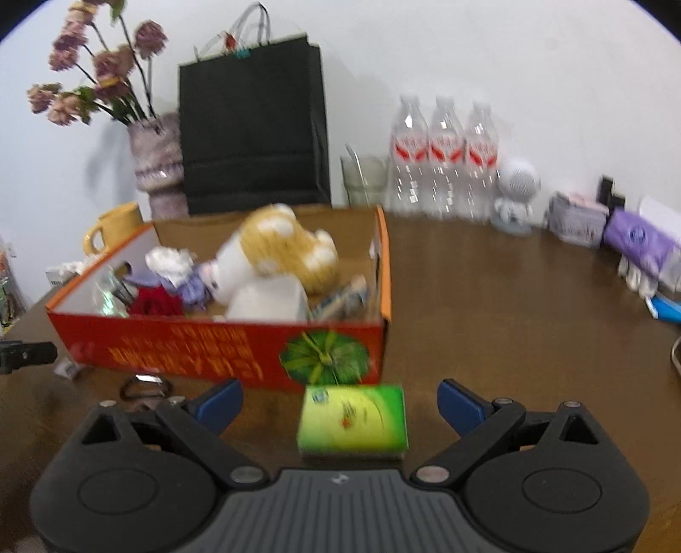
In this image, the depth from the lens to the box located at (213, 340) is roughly 20.4 cm.
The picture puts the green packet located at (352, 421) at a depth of 18.8 cm.
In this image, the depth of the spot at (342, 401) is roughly 20.0 cm.
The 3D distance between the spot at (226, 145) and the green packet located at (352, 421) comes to 48.6 cm.
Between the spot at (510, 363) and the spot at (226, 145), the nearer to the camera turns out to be the spot at (510, 363).
